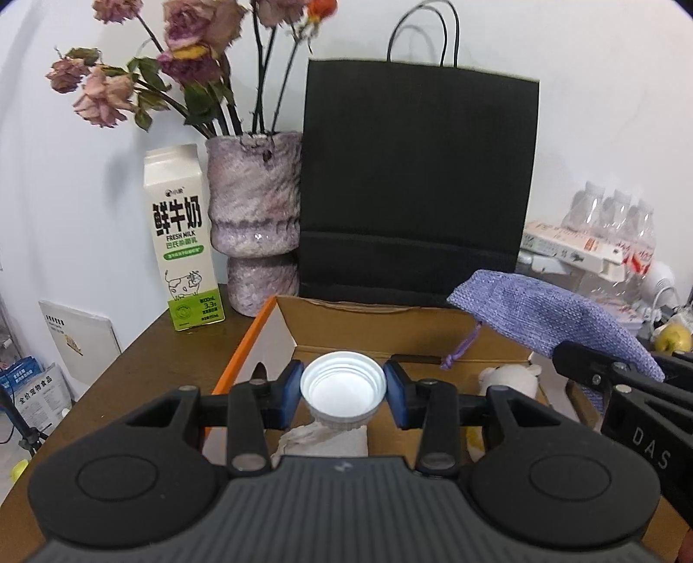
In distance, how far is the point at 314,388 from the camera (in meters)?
0.127

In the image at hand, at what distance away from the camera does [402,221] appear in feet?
1.146

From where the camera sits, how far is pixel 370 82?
0.954 ft

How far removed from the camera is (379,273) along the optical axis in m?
0.380

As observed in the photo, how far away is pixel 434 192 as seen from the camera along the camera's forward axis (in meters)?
0.328

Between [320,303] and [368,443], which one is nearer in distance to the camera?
[368,443]

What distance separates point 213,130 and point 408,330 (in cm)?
33.6

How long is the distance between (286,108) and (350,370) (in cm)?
41.4

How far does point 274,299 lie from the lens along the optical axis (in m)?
0.343

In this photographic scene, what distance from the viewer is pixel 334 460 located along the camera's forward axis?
6.1 centimetres

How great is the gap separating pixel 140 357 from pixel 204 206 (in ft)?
0.675

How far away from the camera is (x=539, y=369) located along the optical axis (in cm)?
27.5

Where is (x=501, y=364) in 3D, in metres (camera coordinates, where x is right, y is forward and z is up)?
(0.191, 0.355, -0.092)

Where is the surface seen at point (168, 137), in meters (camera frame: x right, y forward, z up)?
(-0.303, 0.453, 0.261)

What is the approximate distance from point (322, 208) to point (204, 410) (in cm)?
29.8

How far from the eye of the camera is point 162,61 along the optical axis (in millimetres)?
212

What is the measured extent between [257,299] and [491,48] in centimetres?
48.4

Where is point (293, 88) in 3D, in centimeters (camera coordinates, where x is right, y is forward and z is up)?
(-7.2, 39.4, 28.4)

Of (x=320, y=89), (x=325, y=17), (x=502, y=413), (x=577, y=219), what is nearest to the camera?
(x=502, y=413)

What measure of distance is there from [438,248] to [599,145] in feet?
1.102

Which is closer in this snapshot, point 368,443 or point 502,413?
point 502,413

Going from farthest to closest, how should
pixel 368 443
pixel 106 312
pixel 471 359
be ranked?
pixel 106 312
pixel 471 359
pixel 368 443
